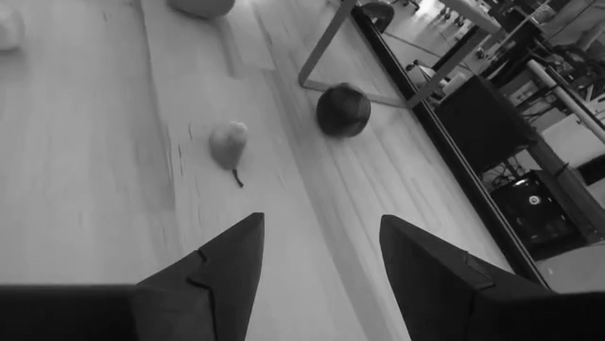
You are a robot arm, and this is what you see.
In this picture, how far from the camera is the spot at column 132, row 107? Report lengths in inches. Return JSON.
{"answer_in": 8.7}
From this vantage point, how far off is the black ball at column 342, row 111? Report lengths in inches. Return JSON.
{"answer_in": 12.1}
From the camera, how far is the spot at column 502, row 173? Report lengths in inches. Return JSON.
{"answer_in": 92.7}
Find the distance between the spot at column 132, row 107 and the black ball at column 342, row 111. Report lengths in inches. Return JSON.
{"answer_in": 7.3}
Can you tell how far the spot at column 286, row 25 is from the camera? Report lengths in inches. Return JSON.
{"answer_in": 16.8}
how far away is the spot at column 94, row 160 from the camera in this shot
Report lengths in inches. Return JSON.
{"answer_in": 7.3}
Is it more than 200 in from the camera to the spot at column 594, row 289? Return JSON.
{"answer": false}
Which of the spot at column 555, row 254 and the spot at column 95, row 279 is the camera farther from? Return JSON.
{"answer": "spot at column 555, row 254"}
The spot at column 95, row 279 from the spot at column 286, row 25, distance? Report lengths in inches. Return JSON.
{"answer_in": 15.2}
